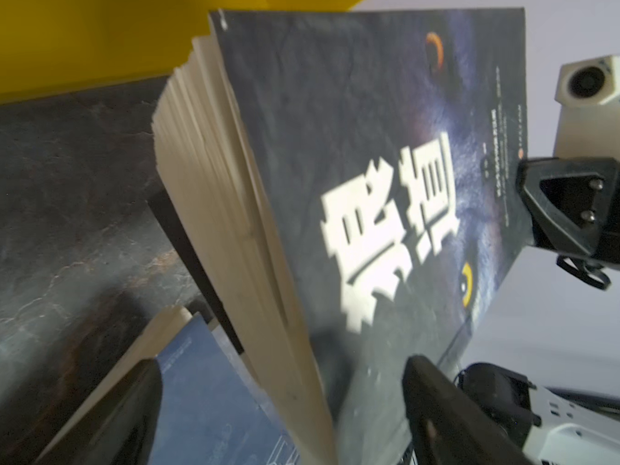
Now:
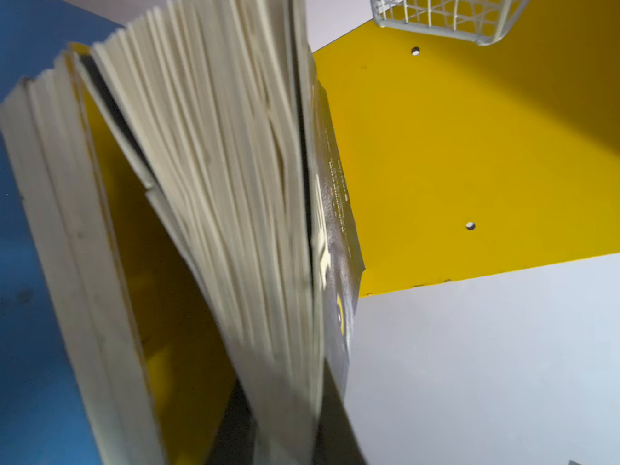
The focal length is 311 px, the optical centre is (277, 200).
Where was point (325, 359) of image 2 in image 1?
moved
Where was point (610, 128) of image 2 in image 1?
out of view
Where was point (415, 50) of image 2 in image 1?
out of view
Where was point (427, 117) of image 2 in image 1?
out of view
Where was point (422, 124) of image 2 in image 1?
out of view
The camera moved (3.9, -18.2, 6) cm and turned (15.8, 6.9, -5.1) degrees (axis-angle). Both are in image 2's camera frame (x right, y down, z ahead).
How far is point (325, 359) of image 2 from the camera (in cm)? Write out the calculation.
Match in image 1: it moved, so can't triangulate
Depth by eye: about 5.9 cm
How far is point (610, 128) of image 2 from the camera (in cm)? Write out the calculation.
Match in image 1: out of view, so can't triangulate
Depth by eye: about 18.5 cm
